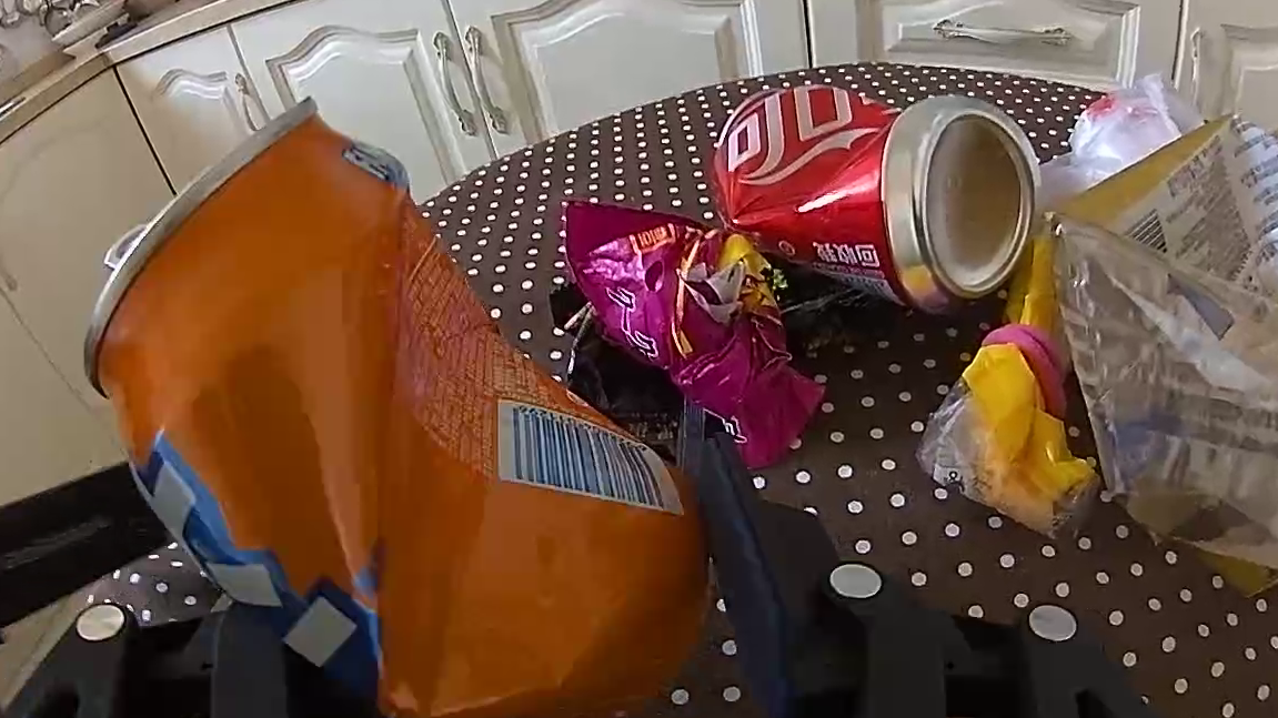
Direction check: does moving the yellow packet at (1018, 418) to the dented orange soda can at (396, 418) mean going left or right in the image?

left

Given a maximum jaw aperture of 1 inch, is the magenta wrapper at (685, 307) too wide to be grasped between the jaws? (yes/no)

Yes.

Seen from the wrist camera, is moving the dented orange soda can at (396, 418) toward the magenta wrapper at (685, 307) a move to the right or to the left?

right

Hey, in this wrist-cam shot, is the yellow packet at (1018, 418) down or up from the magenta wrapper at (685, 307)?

down

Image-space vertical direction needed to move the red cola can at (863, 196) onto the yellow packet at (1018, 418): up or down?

down

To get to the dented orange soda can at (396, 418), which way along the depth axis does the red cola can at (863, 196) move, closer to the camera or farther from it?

closer

